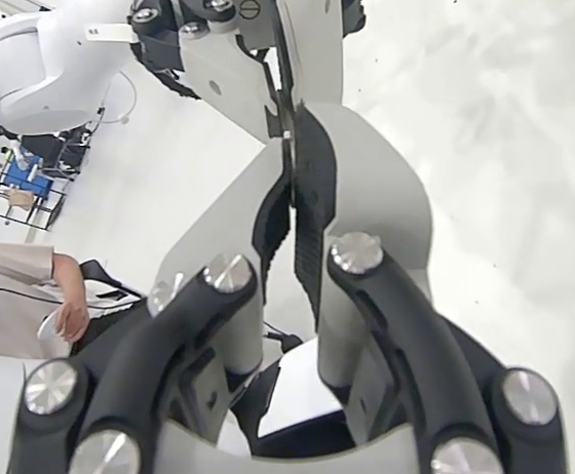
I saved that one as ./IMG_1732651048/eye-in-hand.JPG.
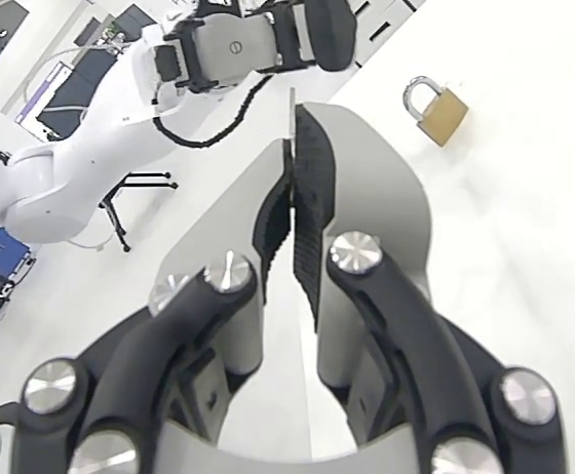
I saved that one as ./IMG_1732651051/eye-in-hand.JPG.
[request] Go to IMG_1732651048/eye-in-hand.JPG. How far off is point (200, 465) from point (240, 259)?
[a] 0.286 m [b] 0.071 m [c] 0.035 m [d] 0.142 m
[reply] [c]
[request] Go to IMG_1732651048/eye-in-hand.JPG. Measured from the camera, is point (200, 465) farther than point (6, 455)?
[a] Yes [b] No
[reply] [b]
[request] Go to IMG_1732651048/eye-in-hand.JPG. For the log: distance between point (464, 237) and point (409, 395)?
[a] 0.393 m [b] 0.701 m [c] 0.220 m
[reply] [c]
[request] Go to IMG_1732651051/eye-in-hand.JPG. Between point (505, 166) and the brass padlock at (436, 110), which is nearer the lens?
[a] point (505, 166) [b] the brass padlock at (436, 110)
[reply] [a]
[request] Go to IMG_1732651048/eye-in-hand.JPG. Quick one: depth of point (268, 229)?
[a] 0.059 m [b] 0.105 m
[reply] [b]
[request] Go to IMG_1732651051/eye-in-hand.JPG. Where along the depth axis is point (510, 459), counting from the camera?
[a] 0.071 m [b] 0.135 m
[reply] [a]
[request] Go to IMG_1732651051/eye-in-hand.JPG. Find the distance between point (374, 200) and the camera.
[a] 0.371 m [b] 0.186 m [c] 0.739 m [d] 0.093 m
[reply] [d]
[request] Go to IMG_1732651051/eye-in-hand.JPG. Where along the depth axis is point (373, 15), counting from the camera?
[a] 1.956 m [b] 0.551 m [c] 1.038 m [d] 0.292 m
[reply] [a]
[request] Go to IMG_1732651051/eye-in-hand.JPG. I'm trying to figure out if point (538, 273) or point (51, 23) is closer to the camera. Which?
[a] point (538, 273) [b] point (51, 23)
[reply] [a]
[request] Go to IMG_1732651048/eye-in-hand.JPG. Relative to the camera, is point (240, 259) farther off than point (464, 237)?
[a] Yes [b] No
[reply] [b]
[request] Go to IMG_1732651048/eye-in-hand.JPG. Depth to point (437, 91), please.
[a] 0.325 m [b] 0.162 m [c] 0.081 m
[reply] [a]
